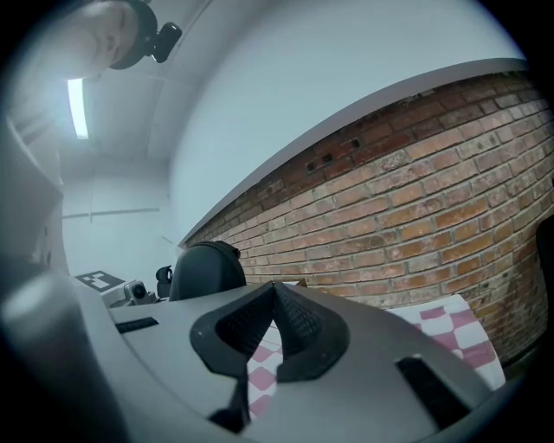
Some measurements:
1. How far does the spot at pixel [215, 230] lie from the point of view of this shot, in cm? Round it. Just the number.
110
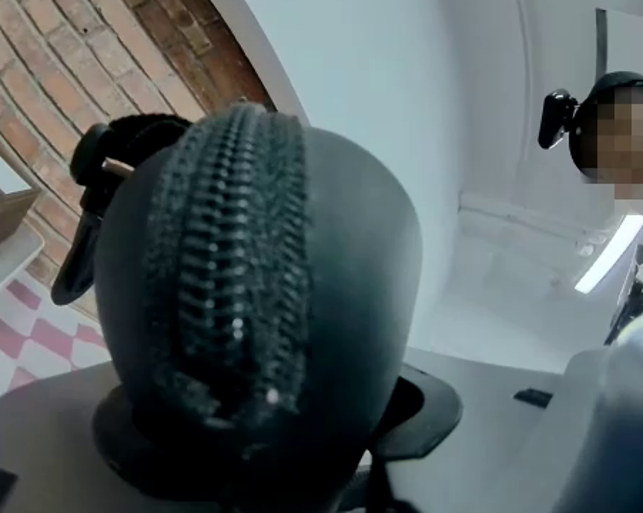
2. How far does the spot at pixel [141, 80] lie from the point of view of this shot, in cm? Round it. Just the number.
24
